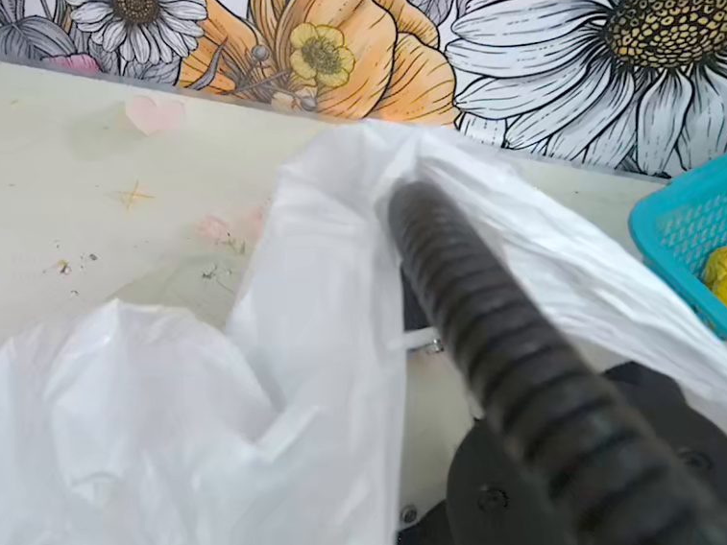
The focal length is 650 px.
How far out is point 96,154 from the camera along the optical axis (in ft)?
1.654

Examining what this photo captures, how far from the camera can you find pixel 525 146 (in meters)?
0.612

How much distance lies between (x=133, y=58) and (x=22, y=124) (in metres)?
0.121

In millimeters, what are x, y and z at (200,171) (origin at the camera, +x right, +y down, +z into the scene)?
(-134, -78, 511)

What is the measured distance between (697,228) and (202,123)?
1.277ft

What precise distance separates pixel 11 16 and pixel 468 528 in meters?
0.608

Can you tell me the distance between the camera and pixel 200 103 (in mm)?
560

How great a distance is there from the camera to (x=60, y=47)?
57.7 cm

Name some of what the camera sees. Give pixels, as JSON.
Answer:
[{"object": "thin white plastic bag", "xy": [145, 466]}]

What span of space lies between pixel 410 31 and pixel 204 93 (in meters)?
0.205

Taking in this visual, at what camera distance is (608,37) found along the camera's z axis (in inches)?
20.89

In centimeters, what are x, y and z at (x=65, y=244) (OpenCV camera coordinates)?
(-21.3, -2.0, 44.9)

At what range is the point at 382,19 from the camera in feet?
1.748

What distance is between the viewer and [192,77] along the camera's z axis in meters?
0.589

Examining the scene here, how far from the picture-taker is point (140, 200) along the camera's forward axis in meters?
0.483
